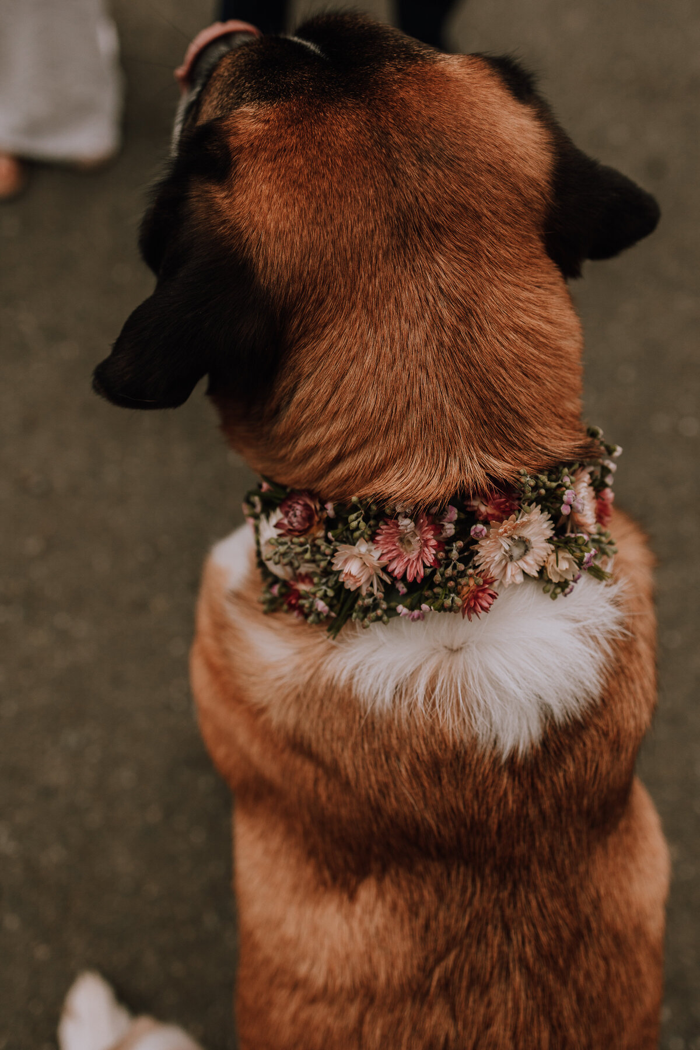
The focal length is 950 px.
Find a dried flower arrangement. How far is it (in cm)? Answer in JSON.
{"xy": [433, 544], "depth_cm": 44.5}
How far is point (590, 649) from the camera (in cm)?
47.9
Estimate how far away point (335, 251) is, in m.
0.417
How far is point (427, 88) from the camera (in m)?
0.432
